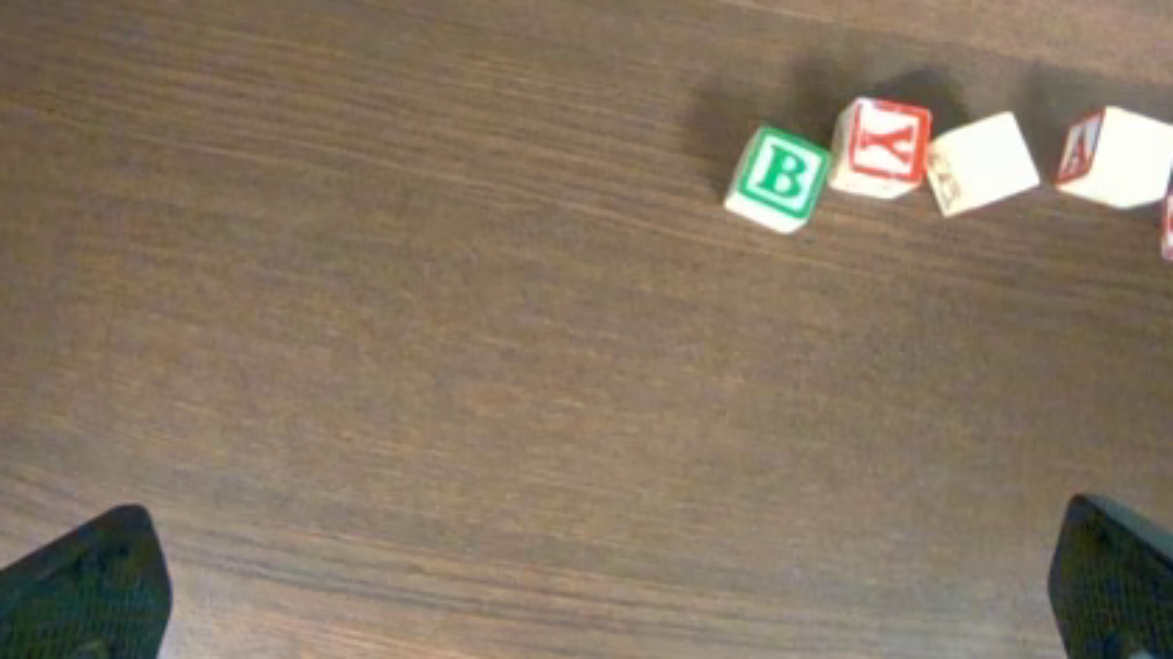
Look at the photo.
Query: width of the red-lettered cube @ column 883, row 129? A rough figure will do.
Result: Just about 35 mm.
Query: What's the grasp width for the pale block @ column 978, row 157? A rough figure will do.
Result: It's about 36 mm across.
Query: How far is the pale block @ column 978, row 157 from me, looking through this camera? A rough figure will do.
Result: 352 mm, roughly.
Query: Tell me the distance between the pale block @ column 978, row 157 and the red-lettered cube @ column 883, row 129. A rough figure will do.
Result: My estimate is 39 mm.
